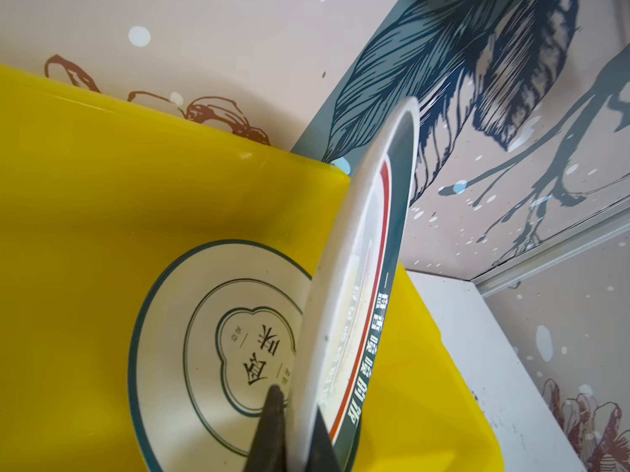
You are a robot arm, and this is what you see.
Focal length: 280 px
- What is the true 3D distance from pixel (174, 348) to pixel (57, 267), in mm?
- roughly 86 mm
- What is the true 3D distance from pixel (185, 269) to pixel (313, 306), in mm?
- roughly 145 mm
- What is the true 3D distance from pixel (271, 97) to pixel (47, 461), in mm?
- roughly 231 mm
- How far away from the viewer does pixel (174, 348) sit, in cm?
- roughly 16.6 cm
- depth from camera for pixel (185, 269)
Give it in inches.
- roughly 7.5 in
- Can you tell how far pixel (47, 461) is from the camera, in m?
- roughly 0.121 m
